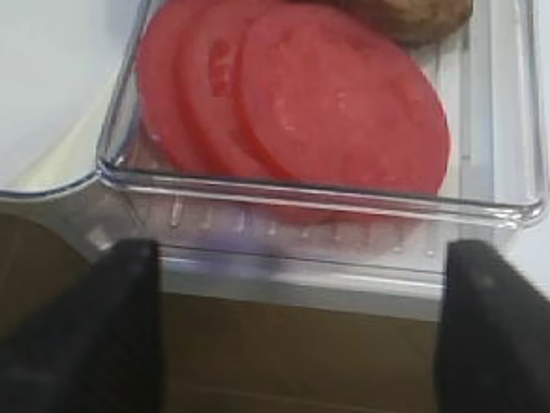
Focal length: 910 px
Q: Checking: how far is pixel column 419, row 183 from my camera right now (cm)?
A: 30.6 cm
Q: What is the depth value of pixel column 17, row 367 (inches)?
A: 3.4 in
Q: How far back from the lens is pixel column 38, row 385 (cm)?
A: 8.2 cm
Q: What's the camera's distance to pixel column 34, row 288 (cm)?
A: 125.9 cm
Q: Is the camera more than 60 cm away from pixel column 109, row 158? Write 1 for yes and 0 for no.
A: 0
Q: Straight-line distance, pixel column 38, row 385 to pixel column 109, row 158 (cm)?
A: 19.9 cm
